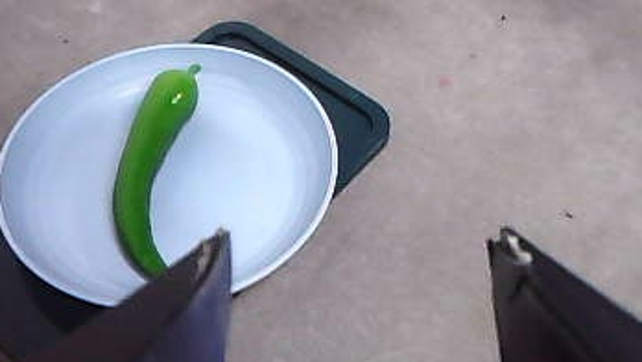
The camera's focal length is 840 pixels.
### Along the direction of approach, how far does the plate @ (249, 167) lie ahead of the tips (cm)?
Roughly 37.4 centimetres

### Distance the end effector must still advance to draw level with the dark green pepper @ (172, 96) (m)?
Roughly 0.395 metres

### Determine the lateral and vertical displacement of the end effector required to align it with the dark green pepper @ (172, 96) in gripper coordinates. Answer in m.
Left by 0.125 metres; down by 0.124 metres

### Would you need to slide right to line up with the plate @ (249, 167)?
No

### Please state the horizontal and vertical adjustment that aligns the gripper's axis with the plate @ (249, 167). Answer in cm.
Left by 7.4 centimetres; down by 16.4 centimetres

